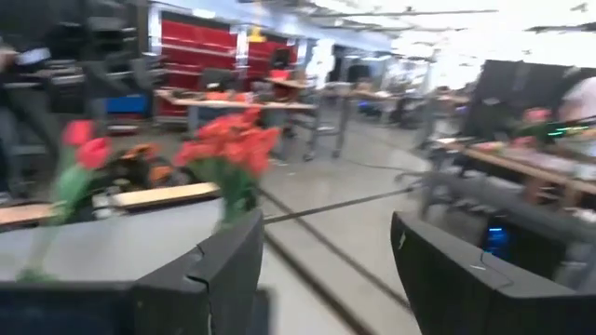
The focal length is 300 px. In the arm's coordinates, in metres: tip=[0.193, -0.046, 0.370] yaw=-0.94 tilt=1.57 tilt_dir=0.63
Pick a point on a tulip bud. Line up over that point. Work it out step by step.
Tulip bud: pixel (84, 148)
Going straight down, the gripper lands: below the image
Offset right in the image ≈ -0.289 m
Offset up in the image ≈ 0.283 m
Image right, in the arm's axes = (cos(yaw), sin(yaw)) = (cos(-0.94), sin(-0.94)) = (0.590, -0.808)
Image up, in the arm's axes = (-sin(yaw), cos(yaw)) = (0.808, 0.590)
Move = offset right × image right + offset up × image up = -0.289 × (0.590, -0.808) + 0.283 × (0.808, 0.590) = (0.058, 0.400) m
Target = tip + move = (0.193, -0.046) + (0.058, 0.400) = (0.251, 0.354) m
Length of the move = √(0.058² + 0.400²) = 0.404 m
Lined up before moving (within 0.02 m)? 0.404 ≥ 0.02, so no
